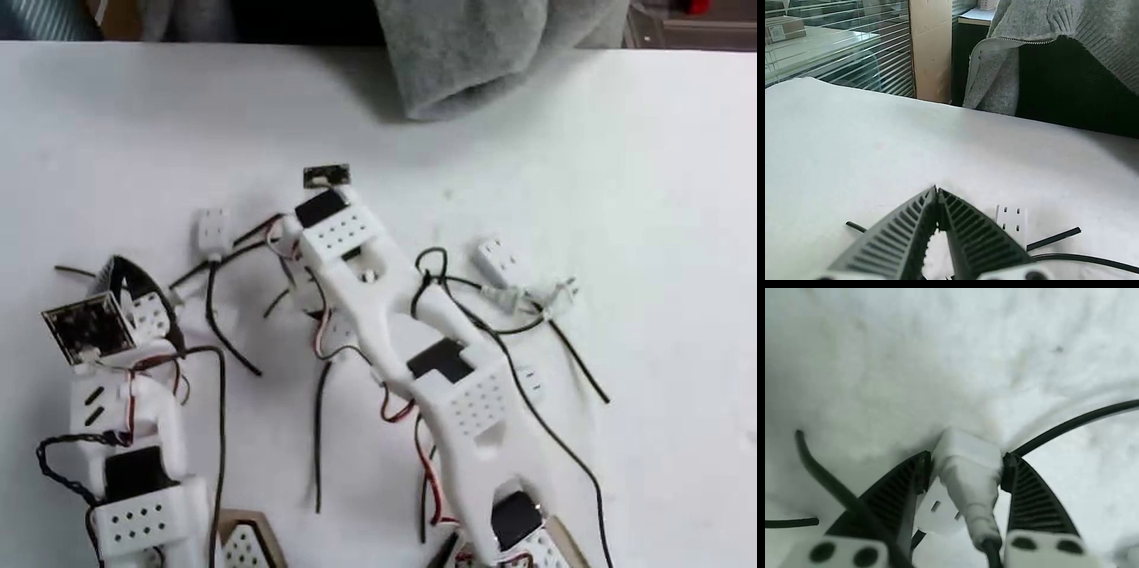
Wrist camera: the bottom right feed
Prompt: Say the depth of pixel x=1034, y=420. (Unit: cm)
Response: 14.8 cm.

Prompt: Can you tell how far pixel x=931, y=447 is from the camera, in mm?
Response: Pixel x=931, y=447 sits about 154 mm away.

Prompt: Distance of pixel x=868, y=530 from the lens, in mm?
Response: Approximately 80 mm.

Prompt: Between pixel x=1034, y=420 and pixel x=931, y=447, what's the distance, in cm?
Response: Around 6.1 cm.

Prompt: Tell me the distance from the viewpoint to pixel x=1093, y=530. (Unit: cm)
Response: About 18.5 cm from the camera.

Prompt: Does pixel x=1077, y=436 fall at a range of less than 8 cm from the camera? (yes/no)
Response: no

